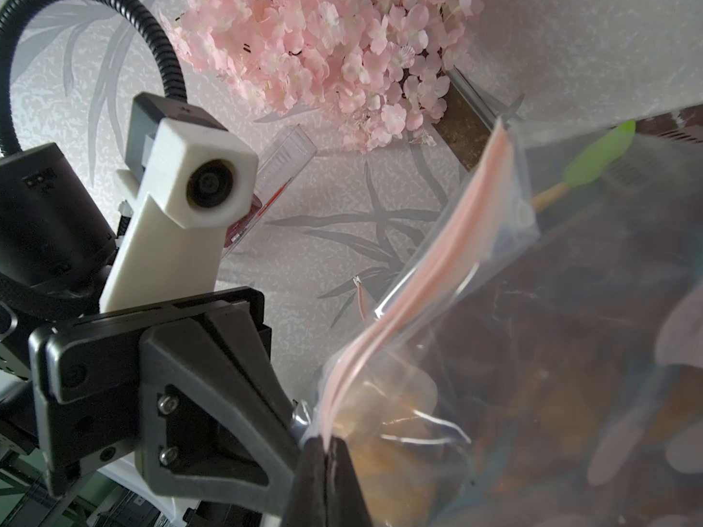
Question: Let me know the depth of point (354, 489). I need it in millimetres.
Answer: 72 mm

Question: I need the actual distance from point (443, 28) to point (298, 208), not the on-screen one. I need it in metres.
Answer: 0.403 m

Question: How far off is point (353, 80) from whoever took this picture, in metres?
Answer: 0.418 m

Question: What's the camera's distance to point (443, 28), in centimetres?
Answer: 40.5 cm

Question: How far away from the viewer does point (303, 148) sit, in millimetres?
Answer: 612 mm

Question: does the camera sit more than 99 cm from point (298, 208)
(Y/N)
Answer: N

